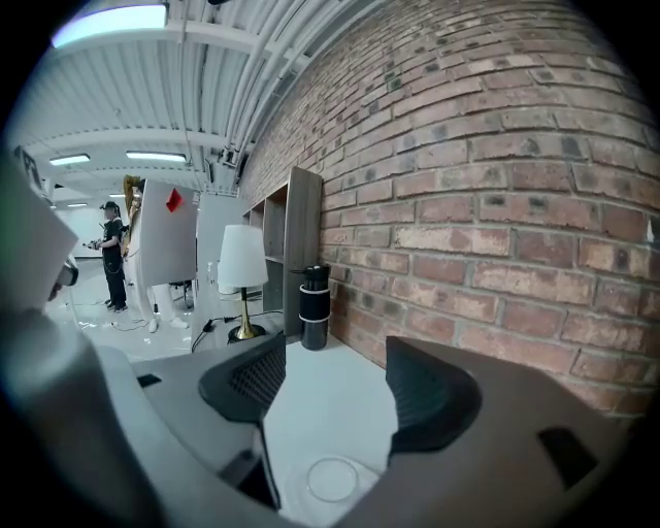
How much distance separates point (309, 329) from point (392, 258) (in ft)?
0.982

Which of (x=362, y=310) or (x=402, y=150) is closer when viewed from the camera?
(x=402, y=150)

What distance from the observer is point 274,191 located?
58.2 centimetres

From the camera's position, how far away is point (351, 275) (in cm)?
46.3

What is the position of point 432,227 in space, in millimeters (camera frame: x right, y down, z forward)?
(201, -70, 280)

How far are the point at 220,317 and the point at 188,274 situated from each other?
3.565ft

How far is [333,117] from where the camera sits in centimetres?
50.5

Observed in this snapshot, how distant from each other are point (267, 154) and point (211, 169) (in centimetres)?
290.5

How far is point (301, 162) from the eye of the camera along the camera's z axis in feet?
2.318

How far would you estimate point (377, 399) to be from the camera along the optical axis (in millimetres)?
268

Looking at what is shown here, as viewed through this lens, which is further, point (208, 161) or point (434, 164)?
point (208, 161)

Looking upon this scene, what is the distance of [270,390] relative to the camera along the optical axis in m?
0.069

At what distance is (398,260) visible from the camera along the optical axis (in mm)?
343

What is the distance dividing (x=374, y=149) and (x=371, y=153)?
0.57 inches

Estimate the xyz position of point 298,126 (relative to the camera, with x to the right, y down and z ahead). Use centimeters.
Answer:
(-20.8, -82.6, 75.9)

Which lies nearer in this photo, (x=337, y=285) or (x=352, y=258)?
(x=352, y=258)

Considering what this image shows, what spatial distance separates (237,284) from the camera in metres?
0.390
